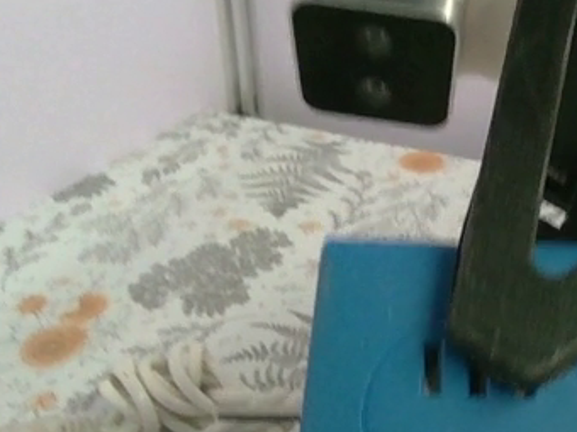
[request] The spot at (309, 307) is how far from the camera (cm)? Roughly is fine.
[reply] 52
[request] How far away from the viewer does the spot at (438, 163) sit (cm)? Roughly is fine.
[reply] 70
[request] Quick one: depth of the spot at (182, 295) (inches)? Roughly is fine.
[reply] 21
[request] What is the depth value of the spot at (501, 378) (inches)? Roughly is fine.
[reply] 4
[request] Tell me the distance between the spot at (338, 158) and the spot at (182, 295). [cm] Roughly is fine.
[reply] 24
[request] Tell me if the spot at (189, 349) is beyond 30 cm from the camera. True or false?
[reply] true
